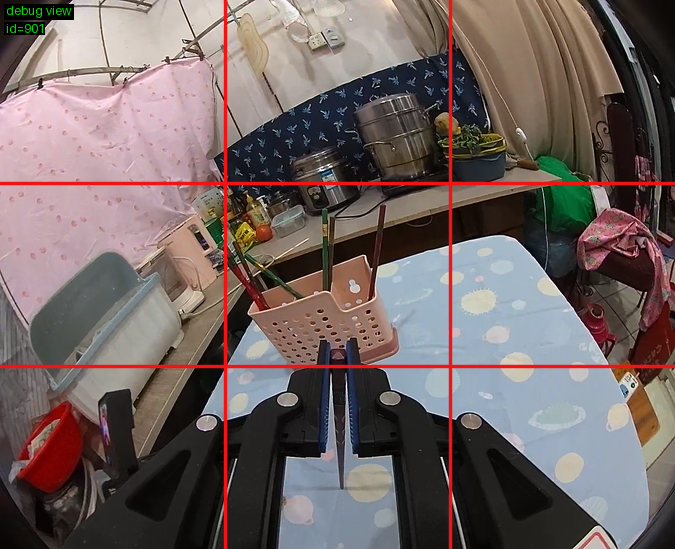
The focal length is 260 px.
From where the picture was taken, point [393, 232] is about 86.0 cm away.
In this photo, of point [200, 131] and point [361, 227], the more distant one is point [200, 131].
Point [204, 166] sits 114.7 cm from the camera.
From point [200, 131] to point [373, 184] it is 97.8 cm.
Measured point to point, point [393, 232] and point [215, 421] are 85.3 cm apart.
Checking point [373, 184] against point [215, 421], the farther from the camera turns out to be point [373, 184].
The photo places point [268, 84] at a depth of 107.7 cm.
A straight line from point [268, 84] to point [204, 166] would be 57.8 cm long.
